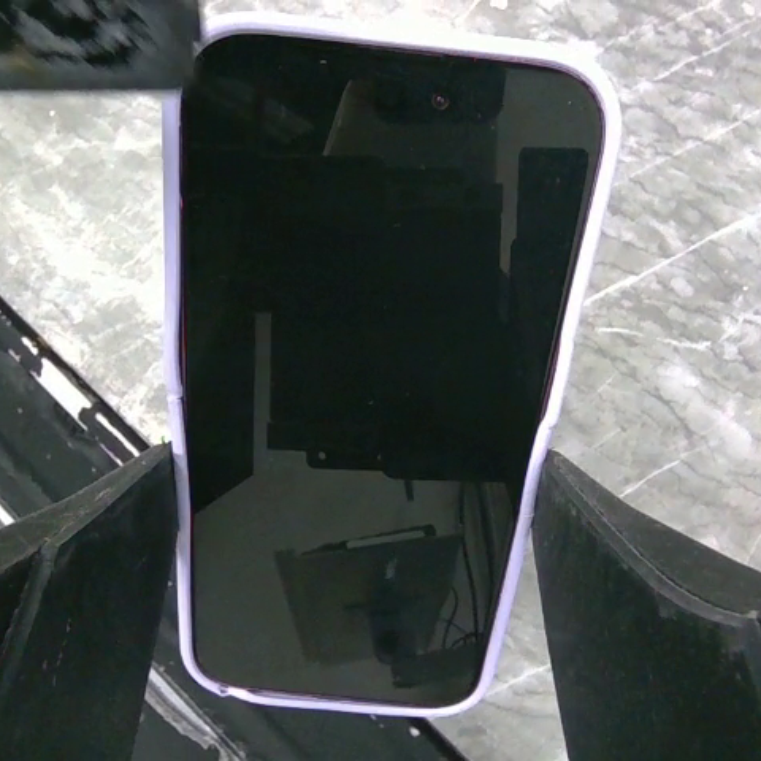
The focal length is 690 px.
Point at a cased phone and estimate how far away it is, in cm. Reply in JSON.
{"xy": [392, 159], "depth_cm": 11.4}
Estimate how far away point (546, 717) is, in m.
0.278
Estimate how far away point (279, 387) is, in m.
0.132
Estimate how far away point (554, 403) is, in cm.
13.1
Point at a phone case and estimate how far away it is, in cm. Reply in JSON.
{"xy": [428, 40], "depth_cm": 10.6}
